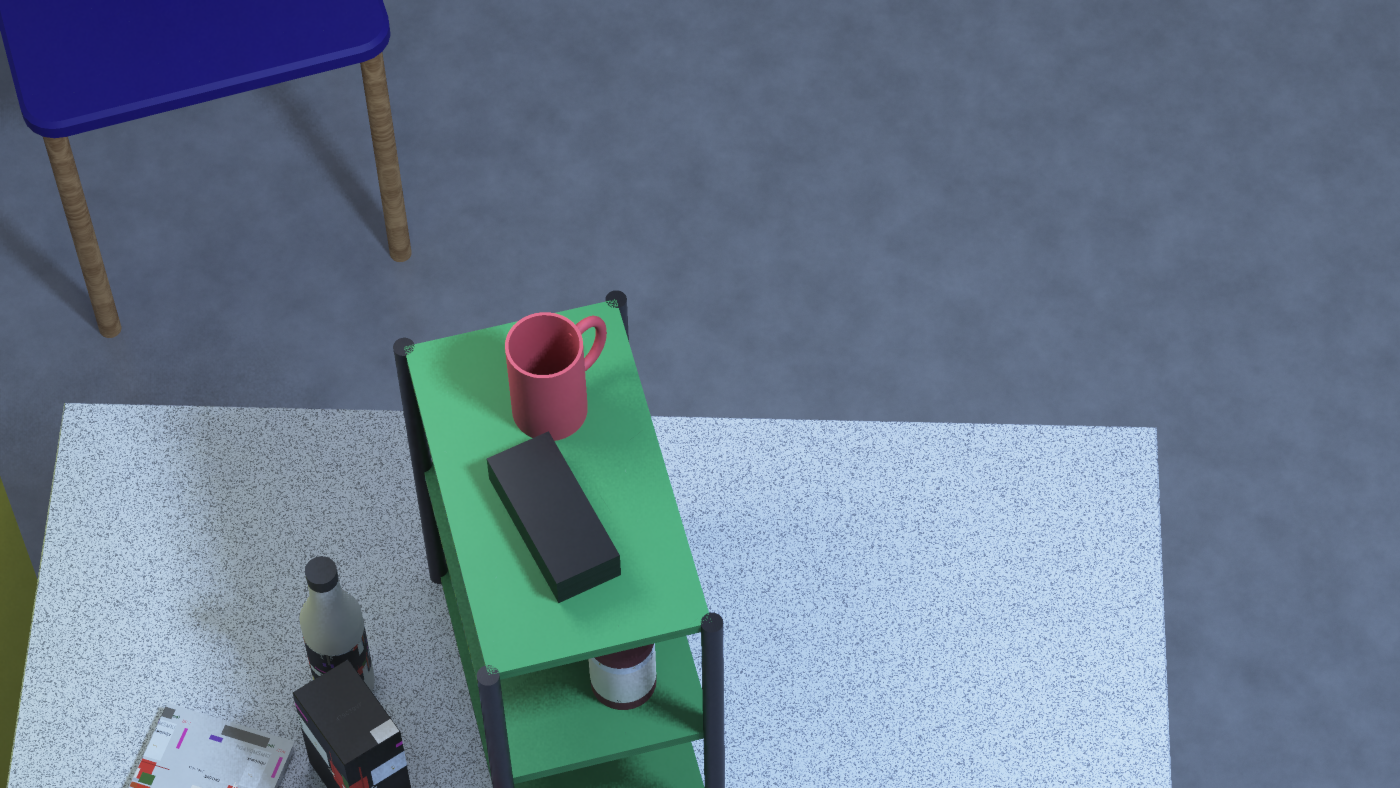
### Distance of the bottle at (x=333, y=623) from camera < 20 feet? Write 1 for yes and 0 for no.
1

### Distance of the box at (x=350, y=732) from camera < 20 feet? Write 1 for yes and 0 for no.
1

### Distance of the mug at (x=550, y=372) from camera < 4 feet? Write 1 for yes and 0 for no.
0

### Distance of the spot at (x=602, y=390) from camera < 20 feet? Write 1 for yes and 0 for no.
1

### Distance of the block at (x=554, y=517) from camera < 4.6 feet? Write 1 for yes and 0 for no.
0

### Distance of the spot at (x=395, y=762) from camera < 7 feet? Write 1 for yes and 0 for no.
0

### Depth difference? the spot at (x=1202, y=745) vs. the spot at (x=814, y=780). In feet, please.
2.3

